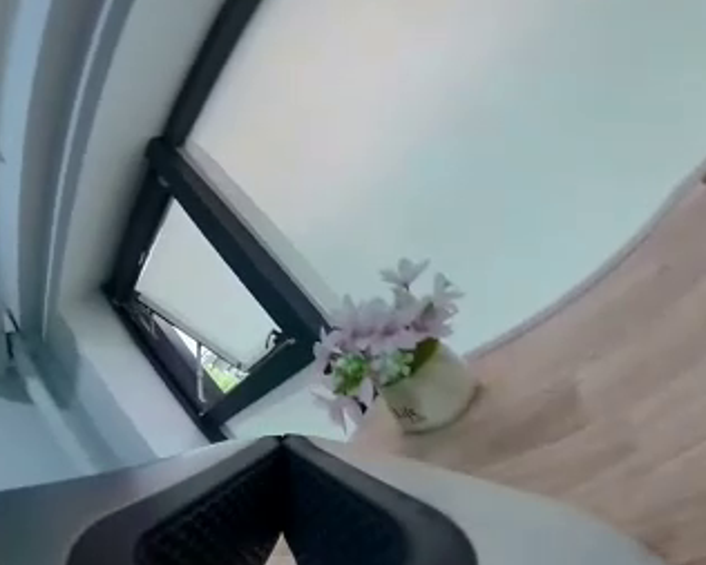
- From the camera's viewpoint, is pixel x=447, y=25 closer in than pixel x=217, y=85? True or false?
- true
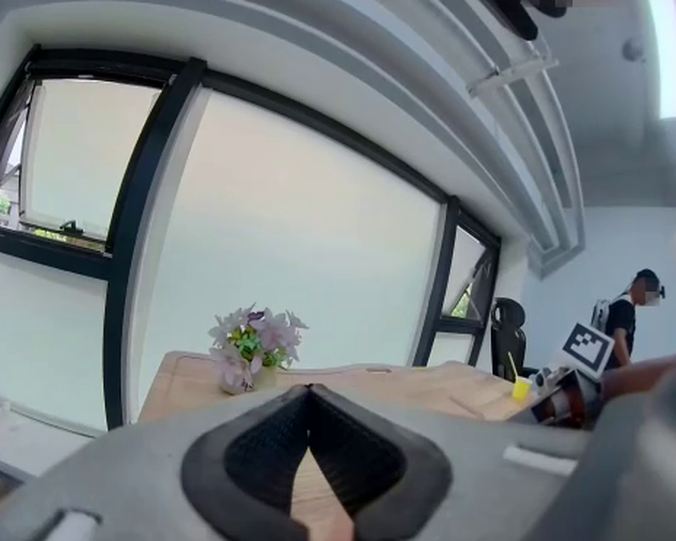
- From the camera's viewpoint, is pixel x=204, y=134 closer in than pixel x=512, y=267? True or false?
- true
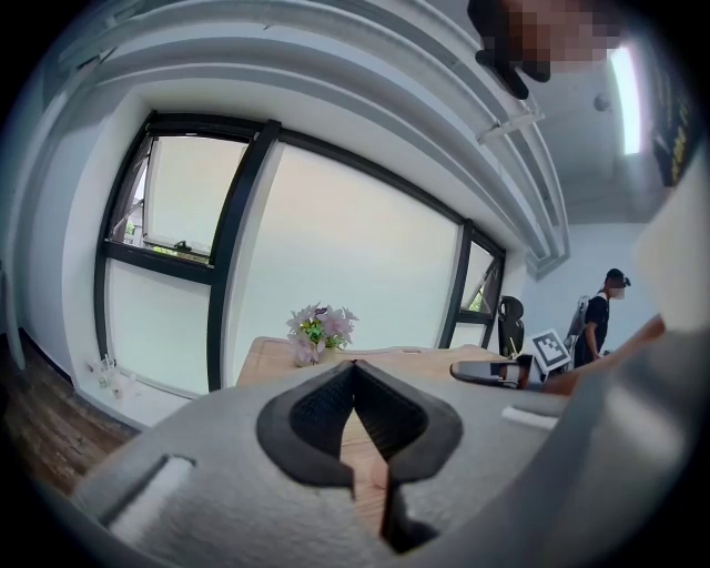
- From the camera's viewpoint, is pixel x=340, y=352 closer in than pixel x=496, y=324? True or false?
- true
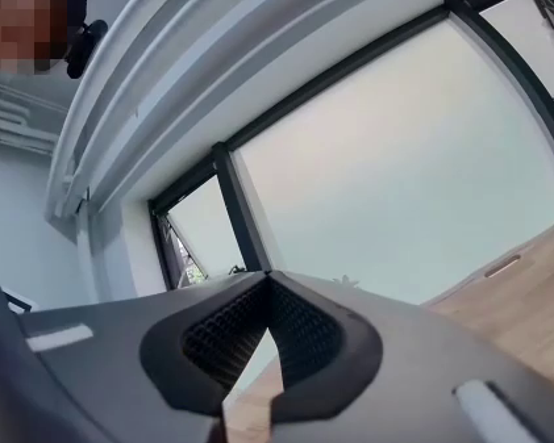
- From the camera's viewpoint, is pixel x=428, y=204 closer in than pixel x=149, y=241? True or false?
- true
